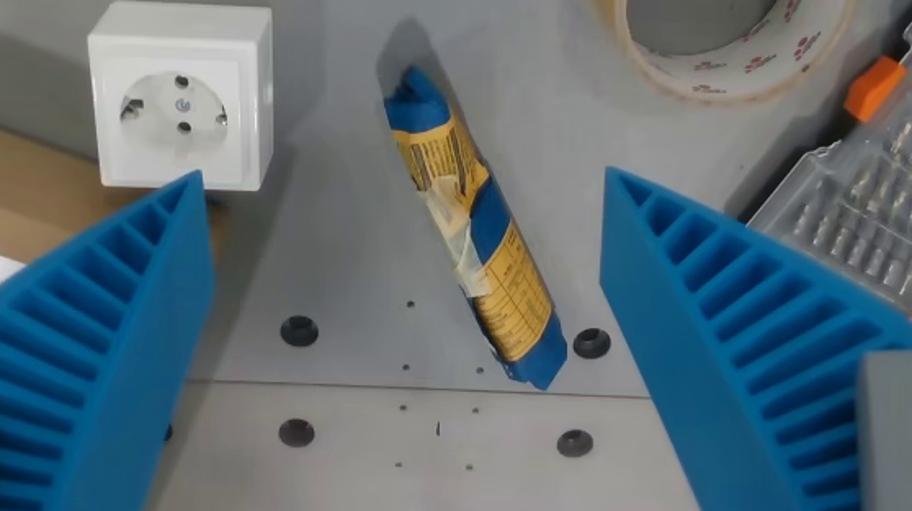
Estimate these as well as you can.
### Actual length of the slim blue-and-yellow crinkled plastic bag, please. Use inches. Reply in plain English.
That's around 6.1in.

### How far is the slim blue-and-yellow crinkled plastic bag at (474,229) to the white square wall socket at (180,95) (inches)? Reply in plain English.
Roughly 5.2in in a straight line.

### What's the depth to the slim blue-and-yellow crinkled plastic bag (inches)? Reply in plain English.
That's 16.2in.

